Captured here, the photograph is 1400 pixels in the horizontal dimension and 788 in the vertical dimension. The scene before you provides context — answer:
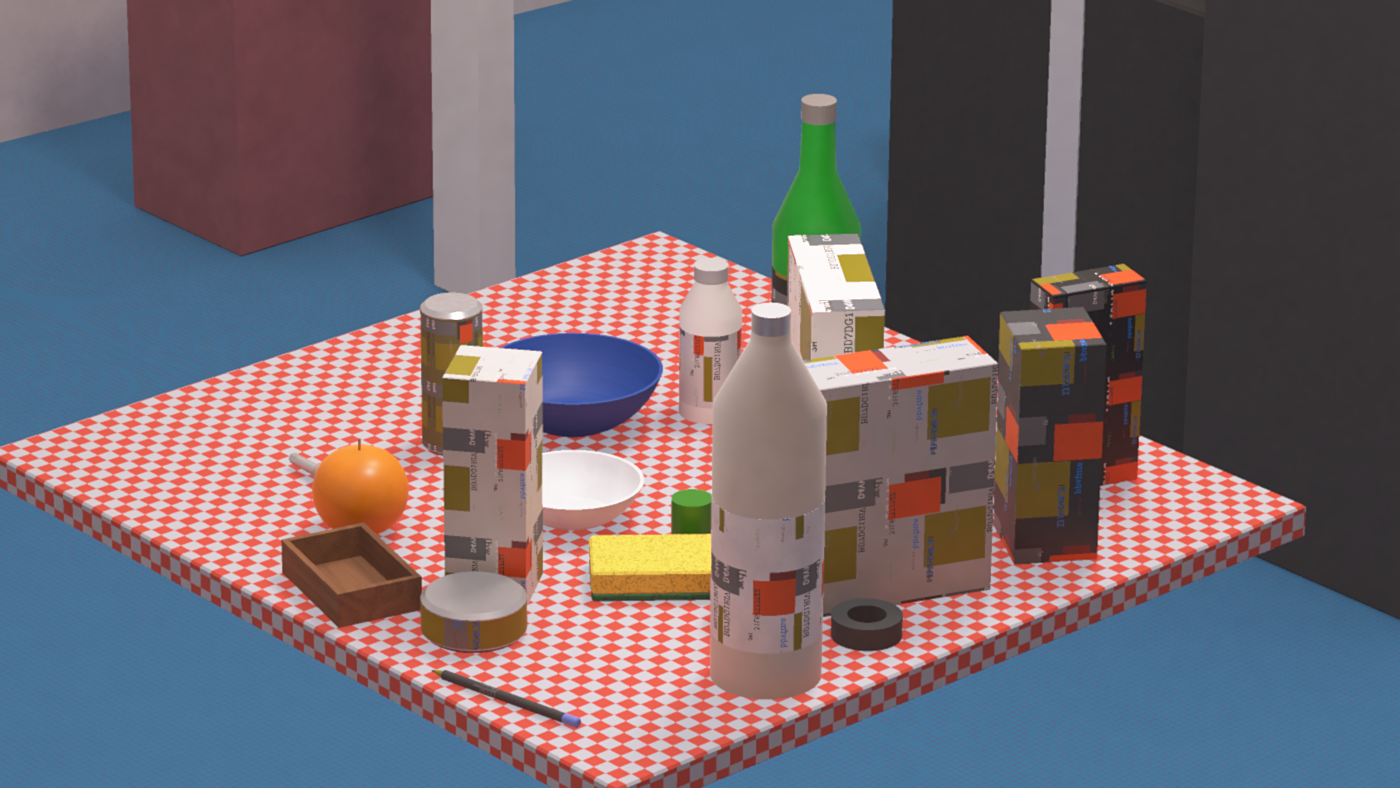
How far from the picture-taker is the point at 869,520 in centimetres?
420.1

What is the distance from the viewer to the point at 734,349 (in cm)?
455.1

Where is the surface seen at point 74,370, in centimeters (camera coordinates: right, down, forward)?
(-79.0, -3.0, 661.3)

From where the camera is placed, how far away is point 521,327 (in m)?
4.763

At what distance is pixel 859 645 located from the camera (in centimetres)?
416.4

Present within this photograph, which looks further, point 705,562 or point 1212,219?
point 1212,219

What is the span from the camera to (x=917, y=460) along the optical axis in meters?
4.196

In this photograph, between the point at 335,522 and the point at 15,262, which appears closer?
the point at 335,522

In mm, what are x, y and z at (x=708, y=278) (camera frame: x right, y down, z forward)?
(7, -100, 4527)

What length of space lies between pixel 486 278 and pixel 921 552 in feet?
8.610

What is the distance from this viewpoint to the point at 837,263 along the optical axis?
173.14 inches

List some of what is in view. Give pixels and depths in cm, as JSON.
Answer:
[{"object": "cylinder", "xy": [691, 512], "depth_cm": 431.2}, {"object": "box", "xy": [908, 471], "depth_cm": 419.7}]

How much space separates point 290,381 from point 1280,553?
1.800 metres

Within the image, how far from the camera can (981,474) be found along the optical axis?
13.857 ft

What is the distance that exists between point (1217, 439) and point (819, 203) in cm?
175.7

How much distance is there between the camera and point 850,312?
169.54 inches

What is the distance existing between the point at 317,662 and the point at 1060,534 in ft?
5.673

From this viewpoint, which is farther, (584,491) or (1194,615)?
(1194,615)
